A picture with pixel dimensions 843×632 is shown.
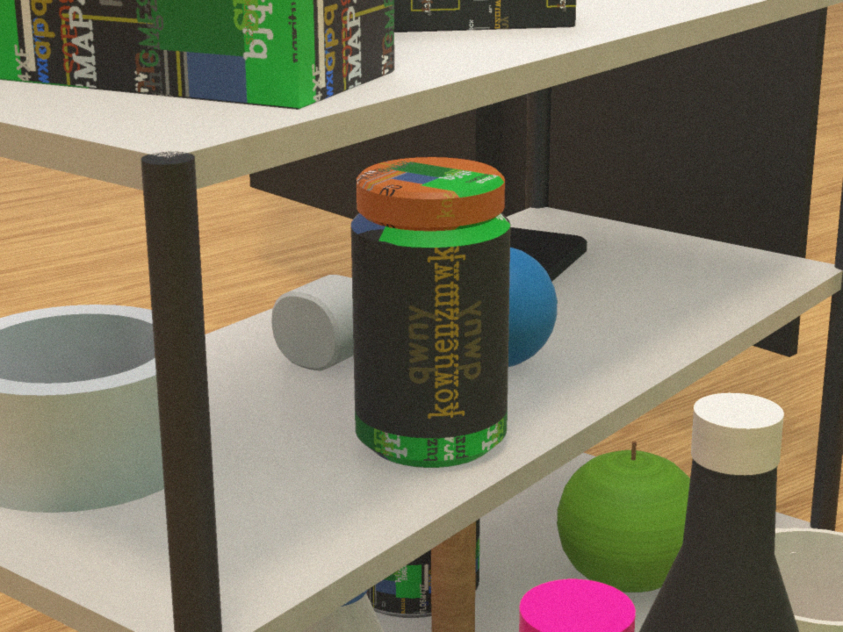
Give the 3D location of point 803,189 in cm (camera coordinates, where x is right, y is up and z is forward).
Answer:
(23.2, 7.7, 91.1)

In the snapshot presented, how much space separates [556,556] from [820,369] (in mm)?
385

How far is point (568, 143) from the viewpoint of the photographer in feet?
3.423

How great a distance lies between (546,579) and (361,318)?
302 millimetres

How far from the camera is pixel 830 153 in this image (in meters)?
1.795

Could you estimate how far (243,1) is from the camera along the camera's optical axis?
1.528ft

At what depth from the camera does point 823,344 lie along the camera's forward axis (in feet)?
3.946

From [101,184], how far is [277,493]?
1.157m

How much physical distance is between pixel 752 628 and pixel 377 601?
317 millimetres

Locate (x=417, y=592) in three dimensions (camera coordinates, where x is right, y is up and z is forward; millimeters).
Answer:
(-2, -146, 788)

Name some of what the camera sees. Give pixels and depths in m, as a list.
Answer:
- plug (315, 323): 0.685 m

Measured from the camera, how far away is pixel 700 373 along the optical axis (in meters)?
0.713

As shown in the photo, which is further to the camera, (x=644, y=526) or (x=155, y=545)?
(x=644, y=526)

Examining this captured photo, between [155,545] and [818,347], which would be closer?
[155,545]

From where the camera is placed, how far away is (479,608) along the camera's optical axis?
2.646ft

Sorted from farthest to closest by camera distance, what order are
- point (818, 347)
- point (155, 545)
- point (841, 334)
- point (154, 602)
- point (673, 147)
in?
1. point (818, 347)
2. point (673, 147)
3. point (841, 334)
4. point (155, 545)
5. point (154, 602)

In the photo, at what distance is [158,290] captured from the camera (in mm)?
420

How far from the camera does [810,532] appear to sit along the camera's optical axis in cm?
73.7
